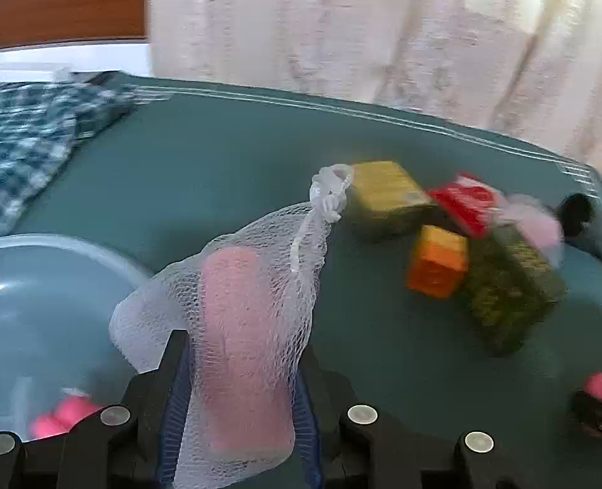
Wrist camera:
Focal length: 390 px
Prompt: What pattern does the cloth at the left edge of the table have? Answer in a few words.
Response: A checked pattern

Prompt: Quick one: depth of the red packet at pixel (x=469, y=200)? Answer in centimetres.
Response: 32.8 cm

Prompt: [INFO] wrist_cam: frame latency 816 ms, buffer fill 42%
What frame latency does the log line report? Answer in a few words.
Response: 816 ms

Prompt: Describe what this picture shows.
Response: A black gripper holds a knotted white mesh bag with a pink object inside, above a dark green table with a round dish and several colorful items on it.

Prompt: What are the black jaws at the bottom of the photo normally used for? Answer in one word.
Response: Gripping

